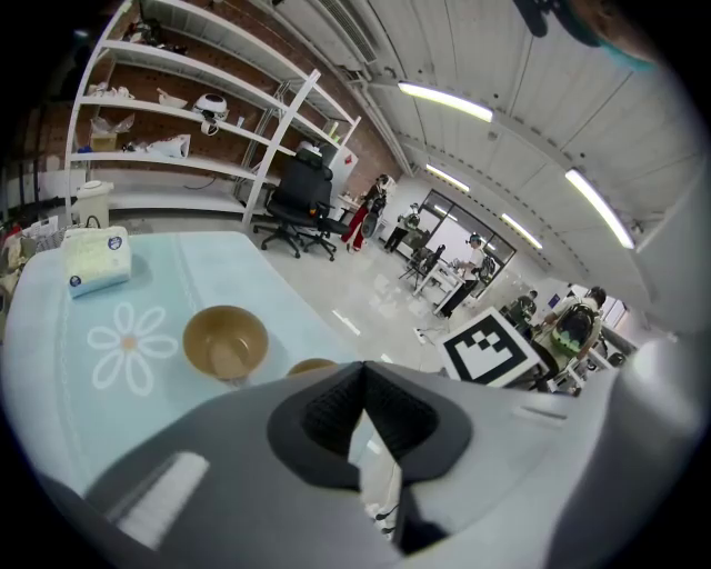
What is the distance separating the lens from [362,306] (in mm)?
1824

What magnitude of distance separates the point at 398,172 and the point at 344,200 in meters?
3.08

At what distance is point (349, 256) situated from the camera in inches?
110.82

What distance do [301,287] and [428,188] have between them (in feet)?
17.55

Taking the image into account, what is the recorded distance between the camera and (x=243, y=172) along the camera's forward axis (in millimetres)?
1422

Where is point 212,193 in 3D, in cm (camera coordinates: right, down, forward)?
(-182.8, -112.5, 156.0)

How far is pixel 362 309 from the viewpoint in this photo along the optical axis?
5.807 ft

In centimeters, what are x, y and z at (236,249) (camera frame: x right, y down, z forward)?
(-33.6, -9.3, 39.7)

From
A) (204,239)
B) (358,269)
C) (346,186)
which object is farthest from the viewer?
(346,186)

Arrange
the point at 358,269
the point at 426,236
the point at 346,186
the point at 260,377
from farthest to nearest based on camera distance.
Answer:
the point at 426,236 > the point at 346,186 > the point at 358,269 > the point at 260,377

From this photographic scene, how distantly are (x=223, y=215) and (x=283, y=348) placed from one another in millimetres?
2307

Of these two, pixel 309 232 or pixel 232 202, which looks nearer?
pixel 232 202

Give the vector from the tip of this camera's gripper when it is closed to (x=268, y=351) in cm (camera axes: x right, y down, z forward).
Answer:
(-16.0, 6.3, 14.2)

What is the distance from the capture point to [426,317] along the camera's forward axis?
2528mm

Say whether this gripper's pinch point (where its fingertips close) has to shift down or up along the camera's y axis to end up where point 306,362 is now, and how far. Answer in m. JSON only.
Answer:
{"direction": "down", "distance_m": 0.063}

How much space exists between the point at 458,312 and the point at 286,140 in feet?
16.19

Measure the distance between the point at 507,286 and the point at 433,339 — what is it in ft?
13.92

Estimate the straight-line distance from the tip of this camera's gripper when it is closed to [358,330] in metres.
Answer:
1.40

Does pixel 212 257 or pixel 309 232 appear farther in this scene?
pixel 309 232

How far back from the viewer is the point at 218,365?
18.6 cm

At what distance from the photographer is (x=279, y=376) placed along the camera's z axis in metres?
0.23

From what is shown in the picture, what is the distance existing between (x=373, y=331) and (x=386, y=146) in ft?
14.99

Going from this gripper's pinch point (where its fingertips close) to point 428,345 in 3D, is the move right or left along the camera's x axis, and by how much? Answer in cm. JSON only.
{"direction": "right", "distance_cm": 85.2}

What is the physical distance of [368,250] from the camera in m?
3.76

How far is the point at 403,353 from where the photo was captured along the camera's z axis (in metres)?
1.53

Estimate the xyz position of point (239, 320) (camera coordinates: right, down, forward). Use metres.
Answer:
(-0.186, 0.059, 0.227)

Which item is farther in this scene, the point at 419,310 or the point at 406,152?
the point at 406,152
